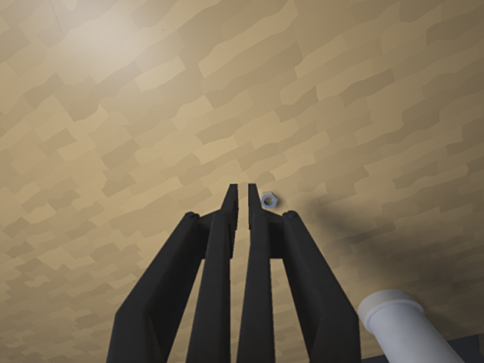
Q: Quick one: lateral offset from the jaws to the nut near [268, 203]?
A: 3.1 centimetres to the right.
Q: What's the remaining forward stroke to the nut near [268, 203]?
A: 8.3 centimetres.
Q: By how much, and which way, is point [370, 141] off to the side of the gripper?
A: 14.1 centimetres to the right.
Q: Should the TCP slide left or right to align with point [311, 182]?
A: Right.
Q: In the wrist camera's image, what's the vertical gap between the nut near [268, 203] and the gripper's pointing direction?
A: 4.9 centimetres down.
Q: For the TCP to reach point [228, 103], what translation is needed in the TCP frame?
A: 1.8 centimetres to the left / 6.9 centimetres up / 8.6 centimetres forward.
